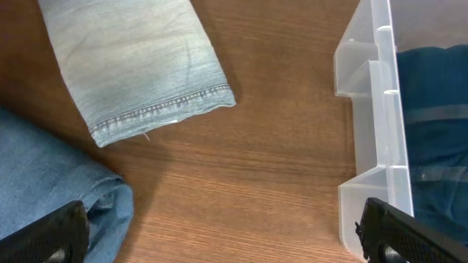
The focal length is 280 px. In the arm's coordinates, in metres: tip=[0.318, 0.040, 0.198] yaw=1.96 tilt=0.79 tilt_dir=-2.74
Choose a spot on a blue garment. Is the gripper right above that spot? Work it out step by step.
Blue garment: pixel (19, 174)
Going straight down, the gripper lands at: (227, 214)
Gap right in the image ~ -0.185 m
Gap up in the image ~ 0.031 m
Image right, in the arm's axes = (cos(yaw), sin(yaw)) = (cos(1.96), sin(1.96)) = (-0.379, 0.925)
Image up, in the arm's axes = (-sin(yaw), cos(yaw)) = (-0.925, -0.379)
Move = gap right * image right + gap up * image up = -0.185 * (-0.379, 0.925) + 0.031 * (-0.925, -0.379) = (0.041, -0.183) m
Goal = tip + move = (0.318, 0.040) + (0.041, -0.183) = (0.359, -0.143) m
Distance to move = sqrt(0.041**2 + (-0.183)**2) = 0.188 m
Lined up (within 0.02 m)? 0.188 >= 0.02, so no
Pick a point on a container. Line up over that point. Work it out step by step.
Container: pixel (431, 4)
Going straight down, the gripper lands at: (227, 214)
Gap right in the image ~ 0.205 m
Gap up in the image ~ 0.201 m
Image right, in the arm's axes = (cos(yaw), sin(yaw)) = (cos(1.96), sin(1.96)) = (-0.379, 0.925)
Image up, in the arm's axes = (-sin(yaw), cos(yaw)) = (-0.925, -0.379)
Move = gap right * image right + gap up * image up = 0.205 * (-0.379, 0.925) + 0.201 * (-0.925, -0.379) = (-0.264, 0.113) m
Goal = tip + move = (0.318, 0.040) + (-0.264, 0.113) = (0.054, 0.153) m
Distance to move = sqrt((-0.264)**2 + 0.113**2) = 0.287 m
Lined up before the move (within 0.02 m)? 0.287 >= 0.02, so no
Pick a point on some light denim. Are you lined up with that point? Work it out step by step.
Light denim: pixel (142, 74)
Going straight down, the gripper lands at: (227, 214)
Gap right in the image ~ -0.091 m
Gap up in the image ~ 0.137 m
Image right, in the arm's axes = (cos(yaw), sin(yaw)) = (cos(1.96), sin(1.96)) = (-0.379, 0.925)
Image up, in the arm's axes = (-sin(yaw), cos(yaw)) = (-0.925, -0.379)
Move = gap right * image right + gap up * image up = -0.091 * (-0.379, 0.925) + 0.137 * (-0.925, -0.379) = (-0.092, -0.136) m
Goal = tip + move = (0.318, 0.040) + (-0.092, -0.136) = (0.226, -0.096) m
Distance to move = sqrt((-0.092)**2 + (-0.136)**2) = 0.164 m
Lined up (within 0.02 m)? 0.164 >= 0.02, so no
